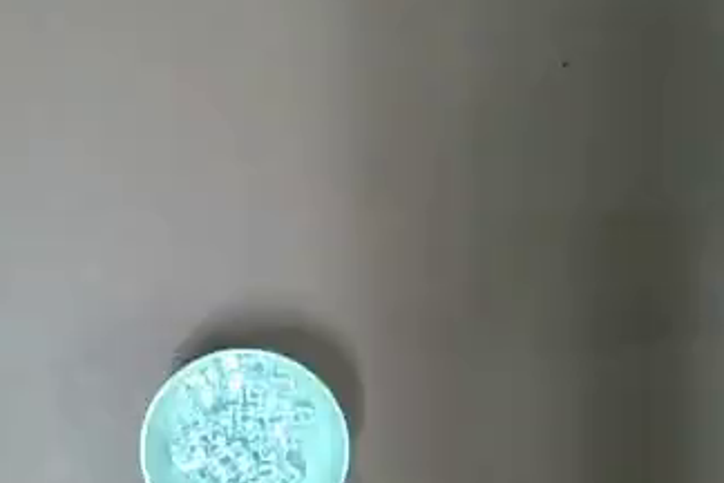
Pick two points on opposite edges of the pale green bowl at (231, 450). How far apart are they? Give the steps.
True size ≈ 13.7 cm
Edges: (141, 450), (349, 450)
Apparent size = 349 − 141 = 208 px
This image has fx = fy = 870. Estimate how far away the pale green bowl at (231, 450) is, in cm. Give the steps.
Depth = focal length × true size ÷ apparent size = 870 × 13.7 ÷ 208 = 57.3 cm
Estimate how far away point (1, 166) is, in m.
0.591
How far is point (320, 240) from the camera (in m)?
0.597
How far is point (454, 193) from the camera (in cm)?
59.3
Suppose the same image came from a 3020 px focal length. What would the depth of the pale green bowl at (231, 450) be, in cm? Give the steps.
Depth = focal length × true size ÷ apparent size = 3020 × 13.7 ÷ 208 = 198.9 cm
